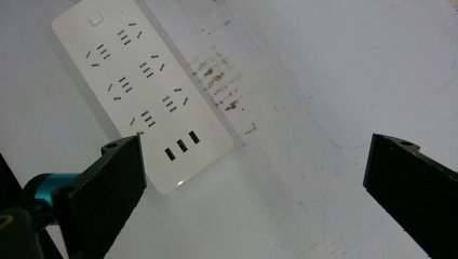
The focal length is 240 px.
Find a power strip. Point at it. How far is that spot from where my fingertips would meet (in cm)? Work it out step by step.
Where the fingertips would meet: at (247, 147), depth ≈ 11.2 cm
Power strip: at (155, 105), depth ≈ 22.7 cm
Forward = object depth − fingertip depth = 22.7 − 11.2 = 11.5 cm
Right of the fingertips ≈ -8.0 cm
Down from the fingertips ≈ -3.2 cm
Straight-line distance = √(forward² + right² + down²) = √(11.5² + (-8.0)² + (-3.2)²) = 14.4 cm
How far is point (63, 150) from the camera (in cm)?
25.7
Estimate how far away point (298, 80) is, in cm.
25.5
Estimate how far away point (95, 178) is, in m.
0.067
